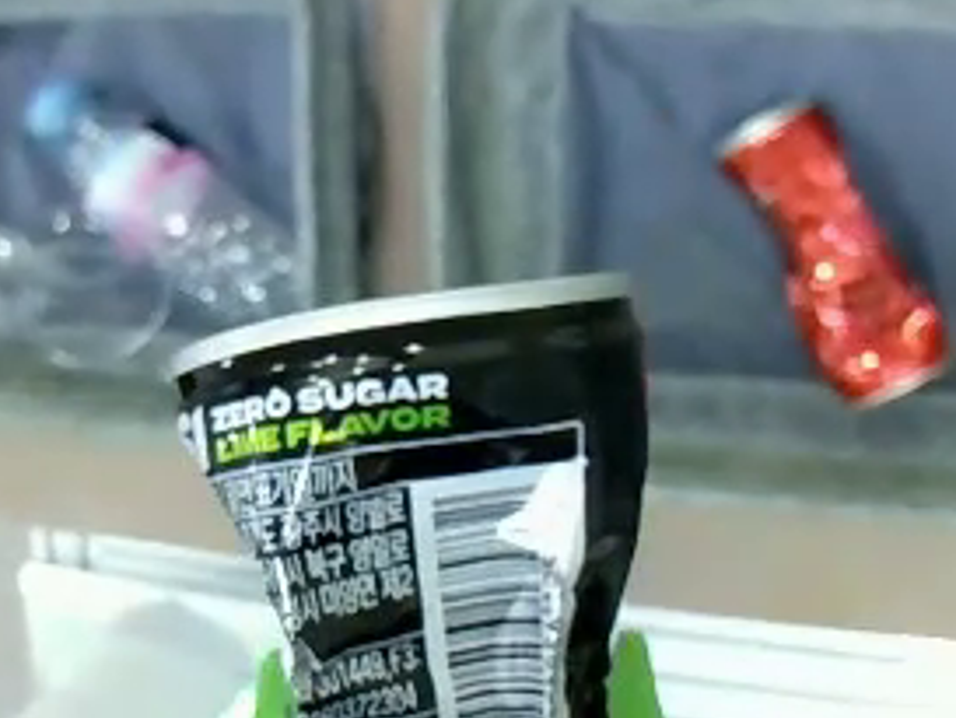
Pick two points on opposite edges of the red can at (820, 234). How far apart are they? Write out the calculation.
True span ≈ 12.6 cm
Edges: (755, 116), (906, 389)
Apparent span = sqrt((906 - 755)^2 + (389 - 116)^2) = 312 px
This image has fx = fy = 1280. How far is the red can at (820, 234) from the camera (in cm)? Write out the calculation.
Depth = focal length * true span / apparent span = 1280 * 12.6 / 312 = 51.7 cm
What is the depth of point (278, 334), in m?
0.110
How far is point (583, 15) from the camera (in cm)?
53.9
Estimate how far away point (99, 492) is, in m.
0.699
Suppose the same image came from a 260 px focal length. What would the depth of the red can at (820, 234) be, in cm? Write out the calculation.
Depth = focal length * true span / apparent span = 260 * 12.6 / 312 = 10.5 cm
